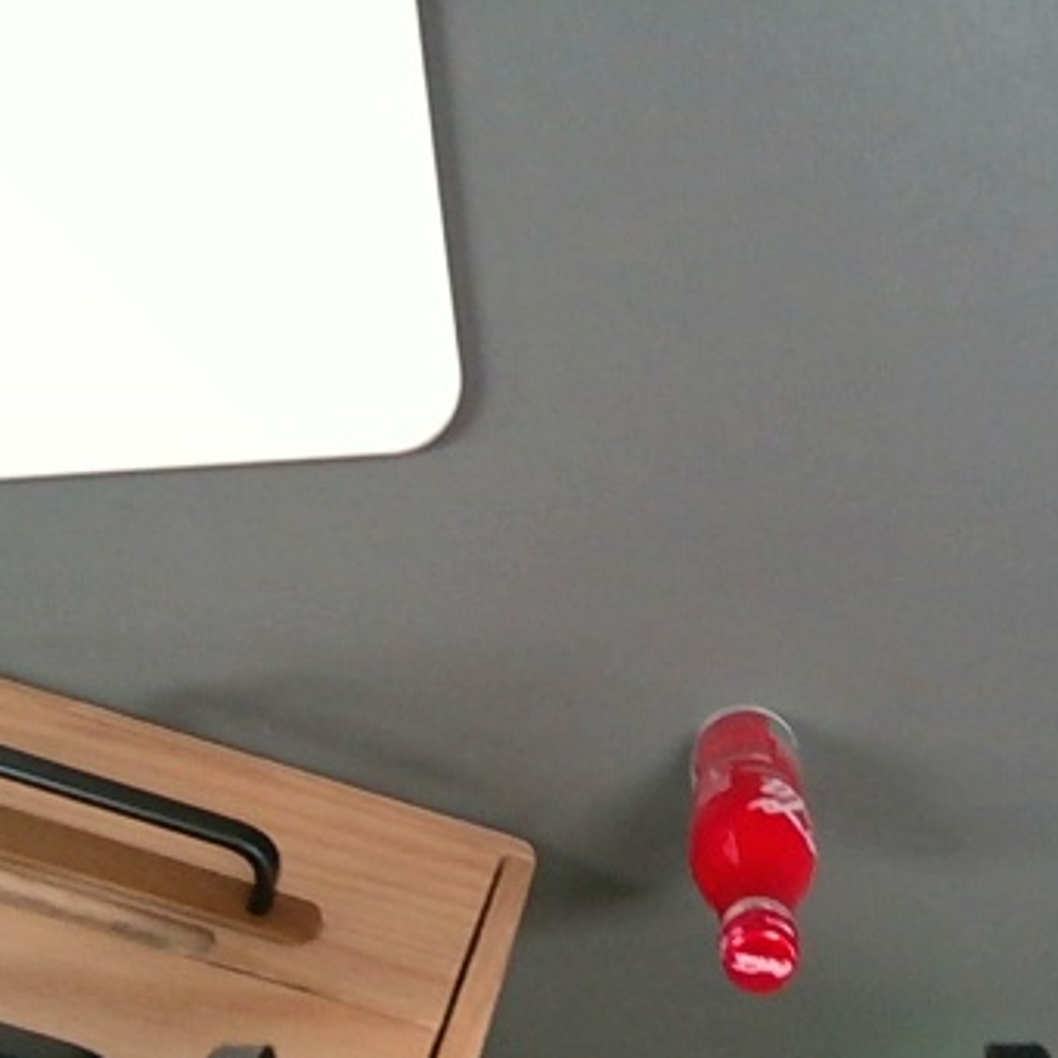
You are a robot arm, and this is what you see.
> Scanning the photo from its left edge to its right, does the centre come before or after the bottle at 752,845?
before
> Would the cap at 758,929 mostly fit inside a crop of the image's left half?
no
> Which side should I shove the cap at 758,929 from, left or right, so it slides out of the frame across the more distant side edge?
right
